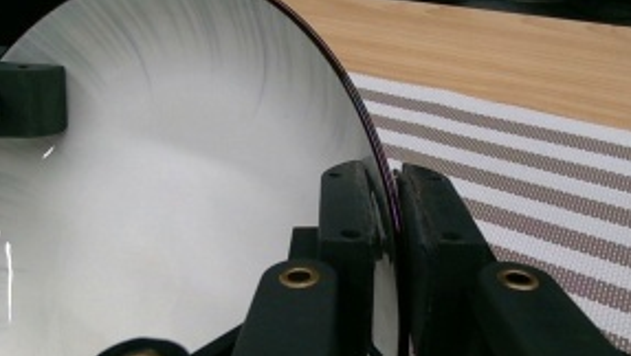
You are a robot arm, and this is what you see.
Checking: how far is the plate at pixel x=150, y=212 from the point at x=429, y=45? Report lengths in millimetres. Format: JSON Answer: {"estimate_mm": 252}
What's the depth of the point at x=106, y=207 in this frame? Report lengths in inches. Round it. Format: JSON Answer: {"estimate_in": 7}
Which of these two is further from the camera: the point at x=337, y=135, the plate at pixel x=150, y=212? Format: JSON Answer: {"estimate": "plate at pixel x=150, y=212"}
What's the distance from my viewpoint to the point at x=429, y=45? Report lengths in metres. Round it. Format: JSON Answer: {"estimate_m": 0.35}
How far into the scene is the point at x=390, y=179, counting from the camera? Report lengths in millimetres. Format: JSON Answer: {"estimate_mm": 96}
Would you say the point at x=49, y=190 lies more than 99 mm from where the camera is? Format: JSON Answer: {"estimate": true}
